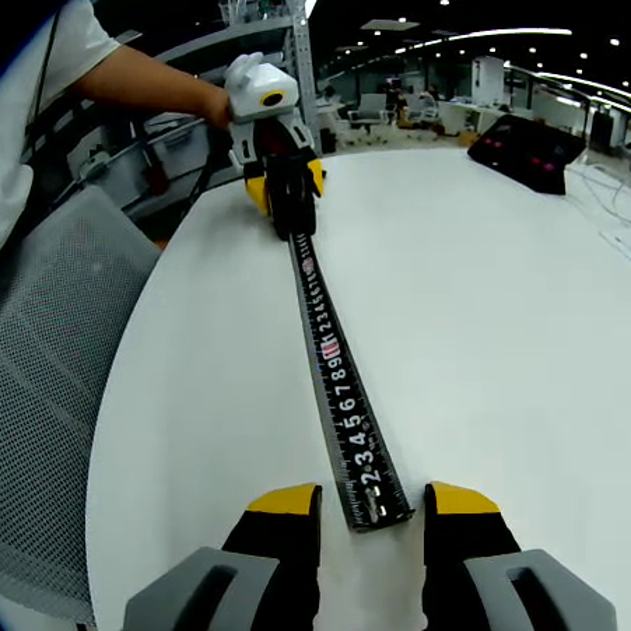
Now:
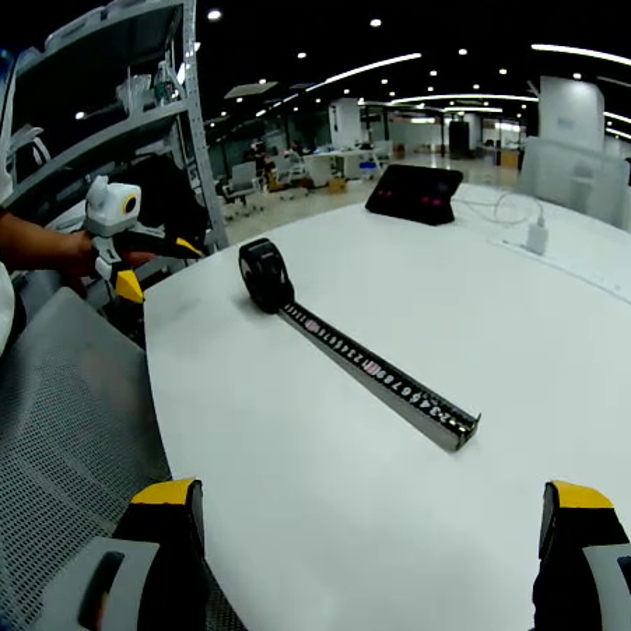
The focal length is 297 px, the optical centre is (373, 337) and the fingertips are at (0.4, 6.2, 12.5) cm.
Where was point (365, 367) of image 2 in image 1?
[324, 343]
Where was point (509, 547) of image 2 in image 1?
out of view
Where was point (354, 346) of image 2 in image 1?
[329, 309]
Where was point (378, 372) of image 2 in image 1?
[333, 358]
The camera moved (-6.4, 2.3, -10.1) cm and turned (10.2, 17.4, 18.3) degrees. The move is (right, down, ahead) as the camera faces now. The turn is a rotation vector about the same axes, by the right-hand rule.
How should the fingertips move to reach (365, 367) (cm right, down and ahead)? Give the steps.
In image 1: (324, 343)
Lens distortion: small
With the camera's turn undone = (324, 343) rotated by (-10.2, -17.4, -18.3) degrees = (236, 433)
Shift in x = 236 - 365 = -129 px
Pixels from centre = 236 - 373 = -137 px
Depth = (focal length · move right - pixels from centre · move ahead) / shift = (297 · (-6.4) - (-137) · (-10.1)) / (-129) = (-1900.8 - 1383.7) / (-129) = -3284.5 / (-129) = 25.5 cm
Right of the camera = (x - centre x) · depth / focal length = (365 - 373) · 25.5 / 297 = -0.7 cm
Down from the camera = (y - centre y) · depth / focal length = (367 - 337) · 25.5 / 297 = 2.6 cm
Offset = (right, down, depth) - fingertips = (-0.7, 2.6, 25.5) - (0.4, 6.2, 12.5) = (-1.1, -3.6, 13.0) cm
Would closing now pinch that exact spot? no
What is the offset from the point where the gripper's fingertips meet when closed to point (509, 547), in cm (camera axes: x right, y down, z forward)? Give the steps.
In image 1: out of view, so can't triangulate
Estimated depth ≈ 13.2 cm
Right of the camera ≈ 8.3 cm
Down from the camera ≈ 12.7 cm
Offset = (right, down, depth) - fingertips = (8.3, 12.7, 13.2) - (0.4, 6.2, 12.5) = (7.9, 6.5, 0.7) cm
Would closing now pinch that exact spot? no
